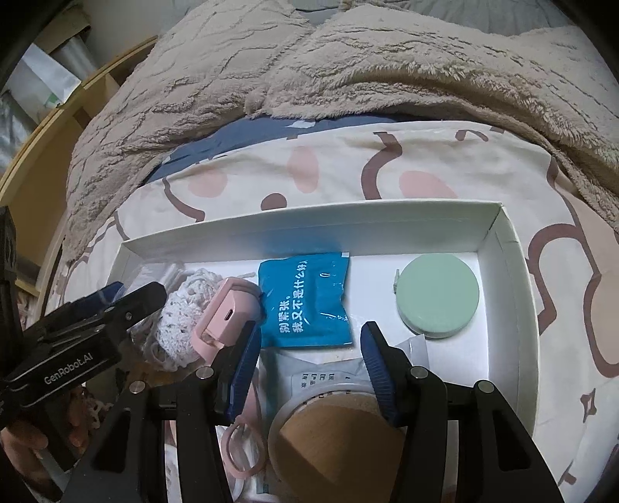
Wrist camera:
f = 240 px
Work out how far the surface at [199, 99] is from the surface at [165, 163]. 12.2 centimeters
Could you work out the distance between the blue packet at pixel [306, 298] and the surface at [320, 440]? 7.6 centimeters
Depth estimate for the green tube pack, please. No green tube pack in view, so I can't say.
Give the pixel coordinates of a white shallow box. [499, 248]
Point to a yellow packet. This photo doesn't show any yellow packet.
Find the depth of the green round tin. 11.6 centimeters
